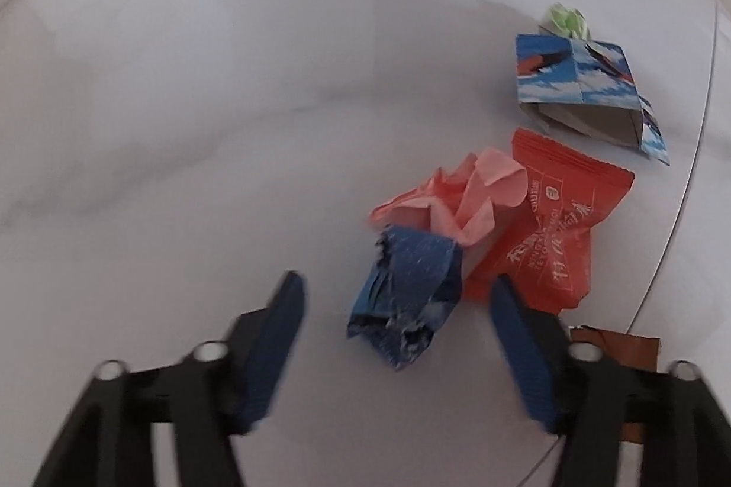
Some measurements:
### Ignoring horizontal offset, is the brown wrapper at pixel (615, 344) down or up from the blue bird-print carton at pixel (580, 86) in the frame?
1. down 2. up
1. down

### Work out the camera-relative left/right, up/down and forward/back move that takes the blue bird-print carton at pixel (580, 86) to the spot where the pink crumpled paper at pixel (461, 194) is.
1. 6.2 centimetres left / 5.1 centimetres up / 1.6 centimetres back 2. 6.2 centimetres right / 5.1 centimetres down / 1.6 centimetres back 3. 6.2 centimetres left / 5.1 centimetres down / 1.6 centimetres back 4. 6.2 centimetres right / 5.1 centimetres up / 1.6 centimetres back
3. 6.2 centimetres left / 5.1 centimetres down / 1.6 centimetres back

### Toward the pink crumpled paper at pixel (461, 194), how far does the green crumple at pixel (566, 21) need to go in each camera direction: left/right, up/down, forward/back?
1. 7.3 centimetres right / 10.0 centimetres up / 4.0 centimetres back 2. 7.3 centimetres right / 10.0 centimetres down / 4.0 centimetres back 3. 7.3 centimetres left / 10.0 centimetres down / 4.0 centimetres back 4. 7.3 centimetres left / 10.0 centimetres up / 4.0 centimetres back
3. 7.3 centimetres left / 10.0 centimetres down / 4.0 centimetres back

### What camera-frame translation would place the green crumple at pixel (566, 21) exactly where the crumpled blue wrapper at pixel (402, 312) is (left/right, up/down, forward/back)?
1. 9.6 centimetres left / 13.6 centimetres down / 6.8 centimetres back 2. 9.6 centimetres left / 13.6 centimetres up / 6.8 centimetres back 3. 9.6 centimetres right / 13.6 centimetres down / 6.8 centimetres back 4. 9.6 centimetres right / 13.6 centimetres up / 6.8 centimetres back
1. 9.6 centimetres left / 13.6 centimetres down / 6.8 centimetres back

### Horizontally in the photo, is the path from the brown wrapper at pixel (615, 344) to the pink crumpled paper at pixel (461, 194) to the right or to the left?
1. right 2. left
2. left

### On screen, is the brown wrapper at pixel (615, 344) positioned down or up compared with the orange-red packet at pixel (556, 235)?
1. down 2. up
1. down

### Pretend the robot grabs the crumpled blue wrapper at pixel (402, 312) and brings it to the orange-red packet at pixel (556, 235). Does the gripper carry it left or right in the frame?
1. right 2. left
1. right

